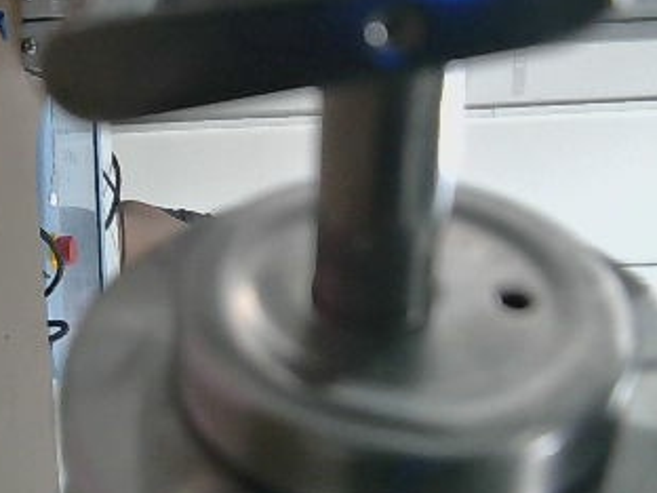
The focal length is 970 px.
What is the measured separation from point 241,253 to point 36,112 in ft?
1.75

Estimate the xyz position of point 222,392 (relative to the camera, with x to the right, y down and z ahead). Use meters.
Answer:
(-0.012, 0.017, 0.112)

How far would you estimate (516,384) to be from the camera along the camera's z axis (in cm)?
11.5

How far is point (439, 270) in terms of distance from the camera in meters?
0.13

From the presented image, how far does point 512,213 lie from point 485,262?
12mm

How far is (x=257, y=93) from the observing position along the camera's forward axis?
109 millimetres

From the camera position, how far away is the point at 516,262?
0.435 ft

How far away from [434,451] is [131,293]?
0.05 meters

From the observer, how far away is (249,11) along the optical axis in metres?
0.10

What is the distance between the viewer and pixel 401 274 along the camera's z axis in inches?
4.67

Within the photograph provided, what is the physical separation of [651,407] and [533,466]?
0.079 ft

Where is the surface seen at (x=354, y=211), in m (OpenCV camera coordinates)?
(0.003, -0.004, 0.116)

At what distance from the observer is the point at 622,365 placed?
0.392 ft

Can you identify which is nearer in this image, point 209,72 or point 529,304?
point 209,72

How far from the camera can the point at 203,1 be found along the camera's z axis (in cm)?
10.6

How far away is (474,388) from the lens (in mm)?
113

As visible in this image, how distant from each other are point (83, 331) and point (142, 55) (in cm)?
4.1

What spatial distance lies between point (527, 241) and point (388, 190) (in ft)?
0.10

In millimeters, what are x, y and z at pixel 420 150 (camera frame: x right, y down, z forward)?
(10, -11, 113)

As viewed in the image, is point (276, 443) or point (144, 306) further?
point (144, 306)

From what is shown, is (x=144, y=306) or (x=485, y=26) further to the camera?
(x=144, y=306)
